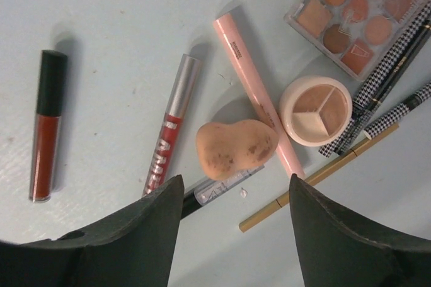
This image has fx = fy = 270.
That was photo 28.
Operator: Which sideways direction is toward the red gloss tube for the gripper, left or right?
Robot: left
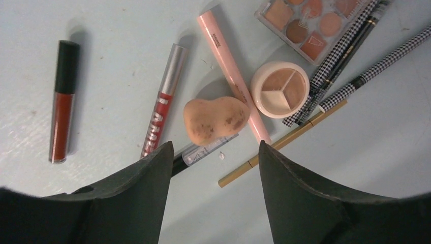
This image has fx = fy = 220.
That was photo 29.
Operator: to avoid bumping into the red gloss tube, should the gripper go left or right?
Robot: right
